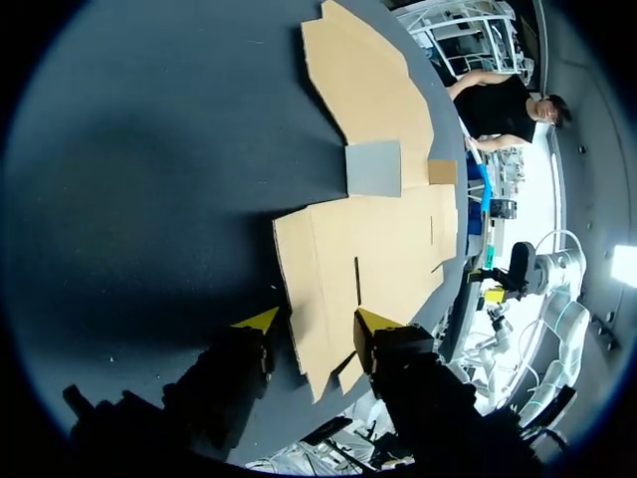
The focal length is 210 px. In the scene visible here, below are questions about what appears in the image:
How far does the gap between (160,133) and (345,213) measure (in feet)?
0.414

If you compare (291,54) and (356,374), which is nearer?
(291,54)

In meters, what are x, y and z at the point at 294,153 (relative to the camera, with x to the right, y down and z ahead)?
(-0.016, -0.047, 0.117)

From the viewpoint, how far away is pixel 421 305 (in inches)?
11.36

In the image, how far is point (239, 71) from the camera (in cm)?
8.6

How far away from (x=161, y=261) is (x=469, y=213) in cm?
467.3

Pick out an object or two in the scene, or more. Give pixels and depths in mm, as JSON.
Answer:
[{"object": "small grey square", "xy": [375, 167], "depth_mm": 133}, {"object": "box", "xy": [378, 240], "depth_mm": 182}]

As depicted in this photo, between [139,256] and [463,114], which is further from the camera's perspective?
[463,114]

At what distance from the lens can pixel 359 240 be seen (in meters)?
0.162

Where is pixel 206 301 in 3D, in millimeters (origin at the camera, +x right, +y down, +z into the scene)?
(-55, 33, 88)

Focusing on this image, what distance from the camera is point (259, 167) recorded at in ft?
0.340

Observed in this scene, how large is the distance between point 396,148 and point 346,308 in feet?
0.400

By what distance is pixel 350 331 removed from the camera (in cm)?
16.4

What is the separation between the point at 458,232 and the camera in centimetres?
47.6

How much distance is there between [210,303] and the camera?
3.52 inches

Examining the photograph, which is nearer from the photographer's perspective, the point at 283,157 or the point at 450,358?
the point at 283,157

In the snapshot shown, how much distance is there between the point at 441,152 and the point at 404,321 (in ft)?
1.016

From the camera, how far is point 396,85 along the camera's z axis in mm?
204
